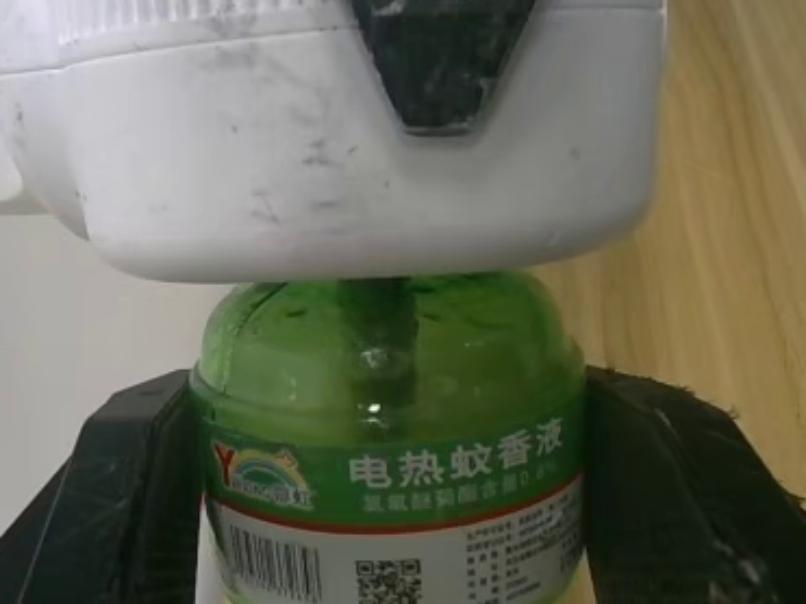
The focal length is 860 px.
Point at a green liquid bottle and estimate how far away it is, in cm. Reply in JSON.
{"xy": [389, 483], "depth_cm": 7.6}
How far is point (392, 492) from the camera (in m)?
0.076
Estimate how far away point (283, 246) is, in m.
0.064
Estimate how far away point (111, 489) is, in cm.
7.2
